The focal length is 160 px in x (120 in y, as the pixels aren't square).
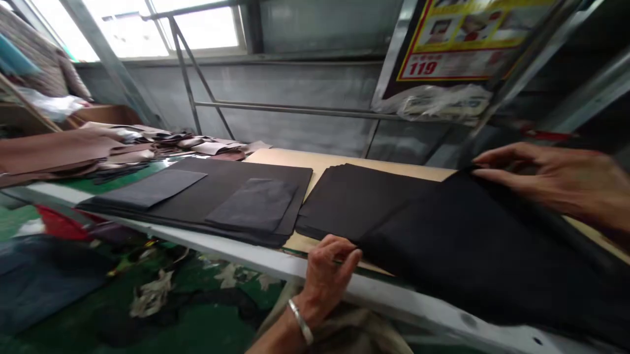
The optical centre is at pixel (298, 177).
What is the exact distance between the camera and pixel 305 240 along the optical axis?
36.8 centimetres

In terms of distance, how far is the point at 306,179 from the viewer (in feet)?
1.941

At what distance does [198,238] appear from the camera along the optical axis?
35.6cm

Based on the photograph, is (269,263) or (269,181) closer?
(269,263)

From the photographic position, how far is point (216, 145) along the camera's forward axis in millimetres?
877

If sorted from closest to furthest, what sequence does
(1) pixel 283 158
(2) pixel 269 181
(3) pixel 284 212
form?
(3) pixel 284 212 < (2) pixel 269 181 < (1) pixel 283 158

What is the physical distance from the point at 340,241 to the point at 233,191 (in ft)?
1.191

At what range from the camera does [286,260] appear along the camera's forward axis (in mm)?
317

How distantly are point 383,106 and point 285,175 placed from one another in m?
0.747

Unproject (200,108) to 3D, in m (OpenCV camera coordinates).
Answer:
(-1.198, -1.122, 1.933)

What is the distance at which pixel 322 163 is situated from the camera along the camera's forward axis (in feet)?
2.365

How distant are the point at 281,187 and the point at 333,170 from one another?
0.833 ft

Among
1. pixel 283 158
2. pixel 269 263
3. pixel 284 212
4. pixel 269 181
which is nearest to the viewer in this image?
pixel 269 263

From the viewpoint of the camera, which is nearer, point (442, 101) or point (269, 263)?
point (269, 263)

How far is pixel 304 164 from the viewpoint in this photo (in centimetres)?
70.0

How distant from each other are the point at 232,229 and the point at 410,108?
90.0cm

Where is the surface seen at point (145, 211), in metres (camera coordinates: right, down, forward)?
(-0.402, 0.120, 0.416)

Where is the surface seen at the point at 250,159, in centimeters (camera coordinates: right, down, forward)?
(-22.7, -11.6, 75.7)

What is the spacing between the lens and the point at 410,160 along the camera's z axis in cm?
149.6

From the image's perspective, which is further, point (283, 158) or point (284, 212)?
point (283, 158)

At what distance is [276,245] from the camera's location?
34.8 cm

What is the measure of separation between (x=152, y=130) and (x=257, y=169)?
0.925 meters

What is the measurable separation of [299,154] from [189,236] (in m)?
0.627
